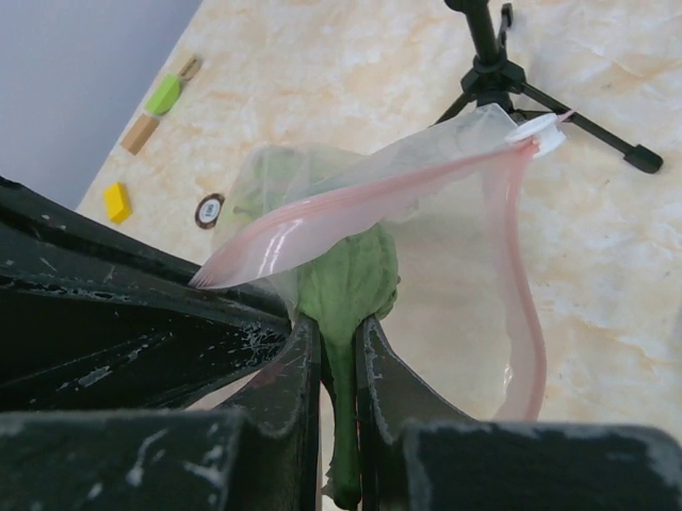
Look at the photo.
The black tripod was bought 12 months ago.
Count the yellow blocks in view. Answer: One yellow block.
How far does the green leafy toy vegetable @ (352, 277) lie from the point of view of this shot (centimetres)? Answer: 13.3cm.
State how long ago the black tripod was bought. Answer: The black tripod was bought 12 months ago.
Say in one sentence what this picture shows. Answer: A black gripper holds a green leafy vegetable-like object by its stem, next to a clear zip bag over a beige marbled surface.
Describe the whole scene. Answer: Black gripper fingers pinch the stem of a green leafy object, with an open translucent bag with a pink zip strip around it. Behind them is a beige marbled surface with a black tripod at the top and a few small colored blocks and a dark ring-shaped item on the left. A plain grey area fills the upper left corner.
